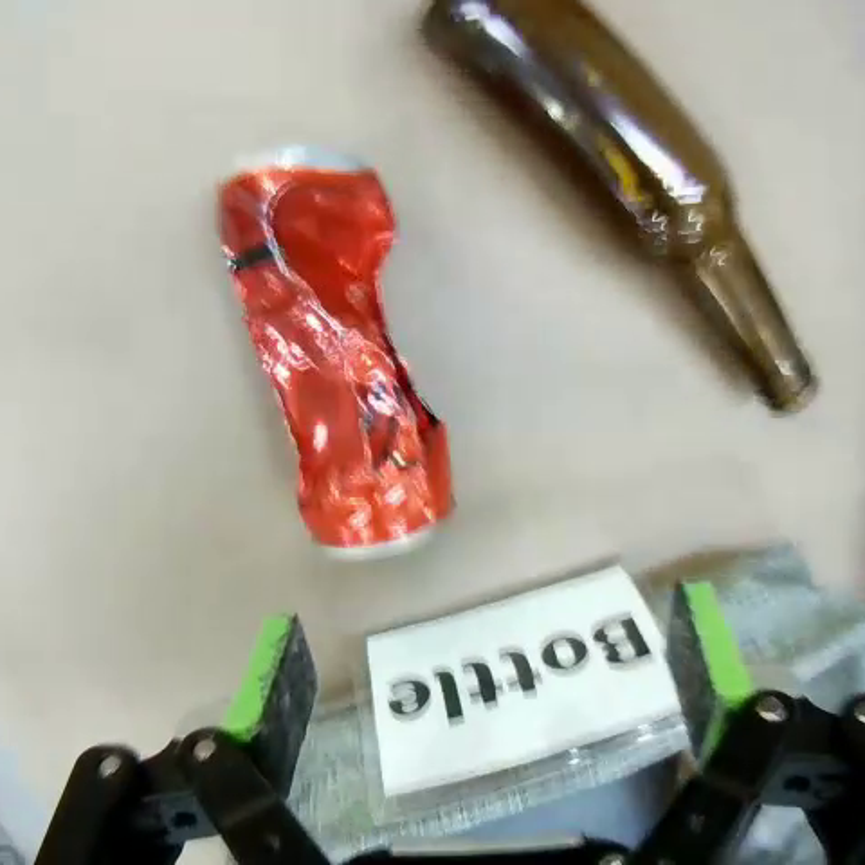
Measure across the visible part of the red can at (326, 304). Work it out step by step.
Real span ≈ 12.4 cm
Opposite edges: (288, 150), (386, 543)
Span in pixels = √((386 − 288)² + (543 − 150)²) = 405 px
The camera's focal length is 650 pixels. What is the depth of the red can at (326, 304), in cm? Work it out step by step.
Distance from the camera = focal length × real span / span in pixels = 650 × 12.4 / 405 = 19.9 cm
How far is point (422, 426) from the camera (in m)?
0.20
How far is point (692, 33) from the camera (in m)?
0.21
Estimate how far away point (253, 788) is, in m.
0.09
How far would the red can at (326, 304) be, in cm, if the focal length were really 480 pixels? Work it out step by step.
Distance from the camera = focal length × real span / span in pixels = 480 × 12.4 / 405 = 14.7 cm
